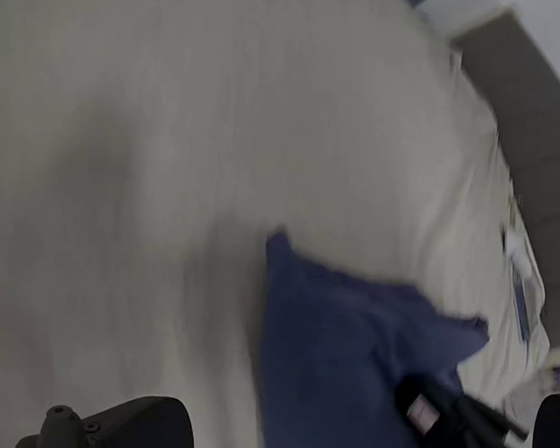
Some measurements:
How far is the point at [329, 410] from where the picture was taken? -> Roughly 166 millimeters.
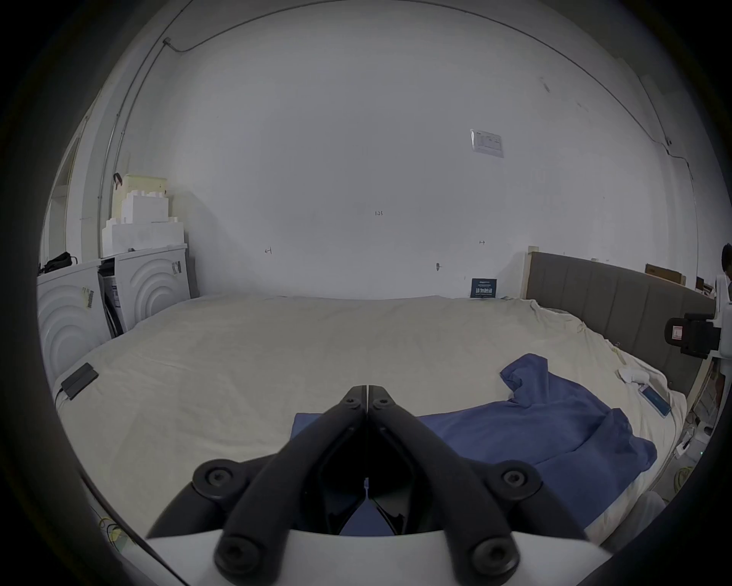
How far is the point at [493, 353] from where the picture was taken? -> Roughly 553 millimeters.
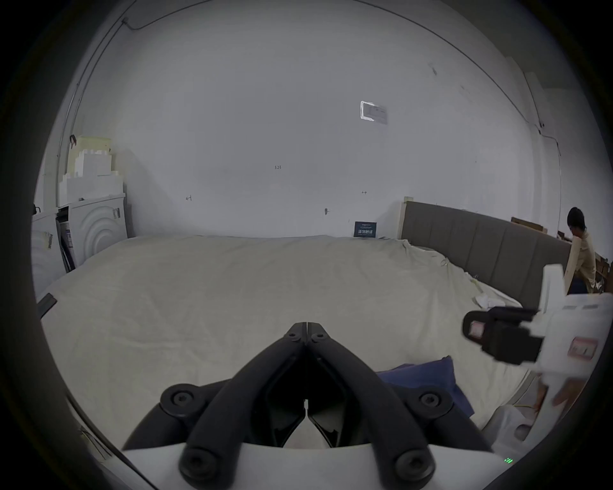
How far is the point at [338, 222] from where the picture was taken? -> Roughly 1257 millimeters.
